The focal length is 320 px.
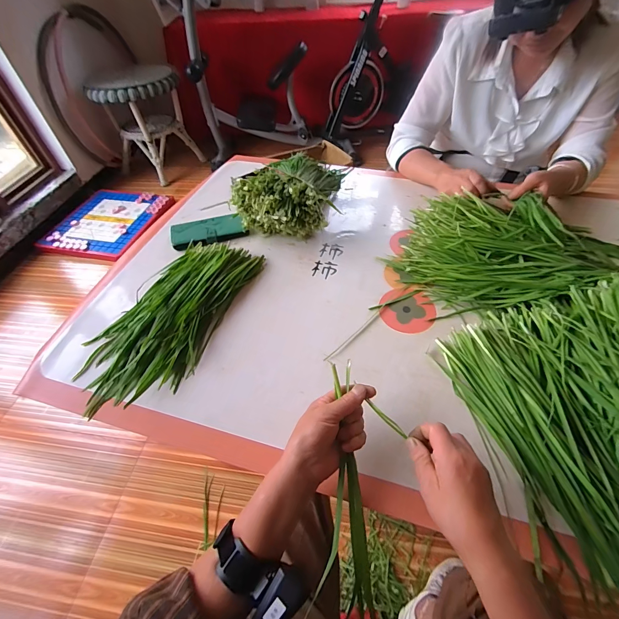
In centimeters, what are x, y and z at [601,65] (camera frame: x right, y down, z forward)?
(62.4, -52.1, 68.7)

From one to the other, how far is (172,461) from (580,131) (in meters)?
1.489

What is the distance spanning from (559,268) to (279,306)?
0.450m

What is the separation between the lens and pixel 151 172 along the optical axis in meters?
2.238

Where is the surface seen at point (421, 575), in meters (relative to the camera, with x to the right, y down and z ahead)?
(0.302, 0.719, 0.869)

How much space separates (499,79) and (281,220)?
617 mm

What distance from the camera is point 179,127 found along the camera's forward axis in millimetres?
2204

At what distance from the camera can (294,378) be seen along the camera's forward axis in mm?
483

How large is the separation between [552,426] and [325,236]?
0.499 metres

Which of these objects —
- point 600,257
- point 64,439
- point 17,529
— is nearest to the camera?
point 600,257

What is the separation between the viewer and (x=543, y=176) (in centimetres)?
62.7

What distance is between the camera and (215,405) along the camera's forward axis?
18.02 inches

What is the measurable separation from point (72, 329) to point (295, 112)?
7.343ft

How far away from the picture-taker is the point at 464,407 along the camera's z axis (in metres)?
0.439

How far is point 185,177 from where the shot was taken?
241.2 centimetres

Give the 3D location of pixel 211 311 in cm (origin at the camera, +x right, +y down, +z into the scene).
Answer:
(-16.7, 0.4, 54.6)

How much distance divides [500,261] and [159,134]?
229.7 centimetres

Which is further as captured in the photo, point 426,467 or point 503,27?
point 503,27

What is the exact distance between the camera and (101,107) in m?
2.012

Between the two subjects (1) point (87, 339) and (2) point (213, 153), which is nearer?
(1) point (87, 339)

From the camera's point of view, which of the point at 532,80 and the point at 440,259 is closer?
the point at 440,259

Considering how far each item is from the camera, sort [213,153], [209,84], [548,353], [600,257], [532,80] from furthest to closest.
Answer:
[213,153] > [209,84] > [532,80] > [600,257] > [548,353]

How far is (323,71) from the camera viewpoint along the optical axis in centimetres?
208.2
